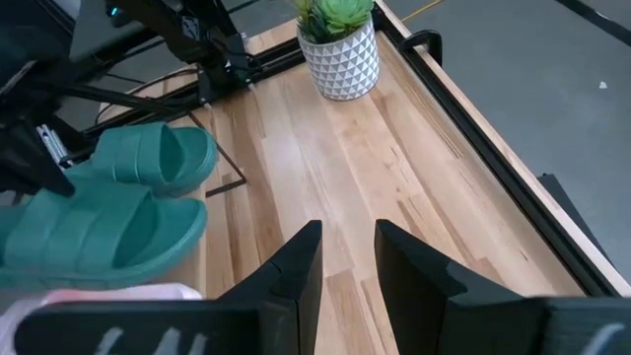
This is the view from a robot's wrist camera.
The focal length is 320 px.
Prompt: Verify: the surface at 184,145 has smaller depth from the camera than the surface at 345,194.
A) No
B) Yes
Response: B

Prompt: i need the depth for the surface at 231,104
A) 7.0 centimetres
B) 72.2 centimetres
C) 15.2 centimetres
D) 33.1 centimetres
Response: B

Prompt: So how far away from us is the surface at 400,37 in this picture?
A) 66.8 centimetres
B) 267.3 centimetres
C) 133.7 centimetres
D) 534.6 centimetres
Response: A

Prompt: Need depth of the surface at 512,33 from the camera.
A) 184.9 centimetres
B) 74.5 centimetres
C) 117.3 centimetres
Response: A

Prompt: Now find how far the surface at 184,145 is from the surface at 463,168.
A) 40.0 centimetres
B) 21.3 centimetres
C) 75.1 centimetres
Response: A

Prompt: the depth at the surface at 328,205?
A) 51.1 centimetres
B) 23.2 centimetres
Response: A

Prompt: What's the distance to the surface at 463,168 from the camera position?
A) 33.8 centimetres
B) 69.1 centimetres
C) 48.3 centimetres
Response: C

